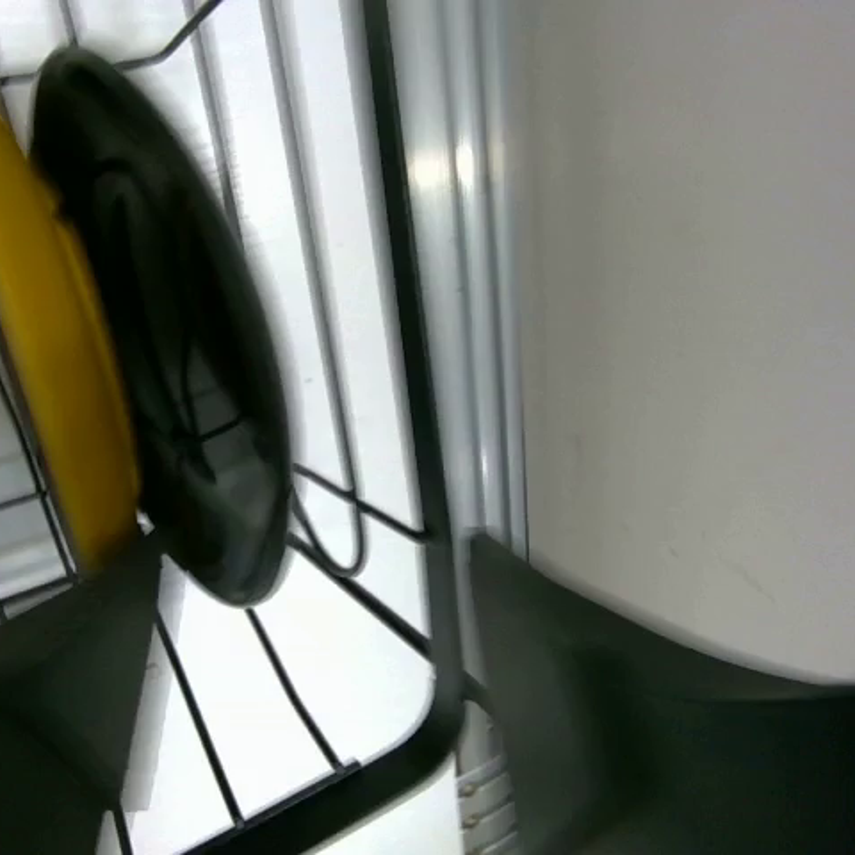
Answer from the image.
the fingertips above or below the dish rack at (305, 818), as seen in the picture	above
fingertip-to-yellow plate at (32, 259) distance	8 centimeters
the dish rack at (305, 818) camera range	17 centimeters
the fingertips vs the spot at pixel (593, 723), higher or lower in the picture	higher
